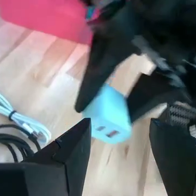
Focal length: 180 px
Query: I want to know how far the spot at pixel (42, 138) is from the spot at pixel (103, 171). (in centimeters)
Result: 10.9 centimeters
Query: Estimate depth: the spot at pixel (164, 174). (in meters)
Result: 0.085 meters
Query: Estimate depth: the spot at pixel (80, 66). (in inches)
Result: 14.3 inches
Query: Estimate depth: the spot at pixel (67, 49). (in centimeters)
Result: 37.2 centimeters
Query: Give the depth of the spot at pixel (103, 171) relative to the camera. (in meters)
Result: 0.280 meters
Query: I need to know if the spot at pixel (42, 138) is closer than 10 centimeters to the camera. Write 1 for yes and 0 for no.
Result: 0
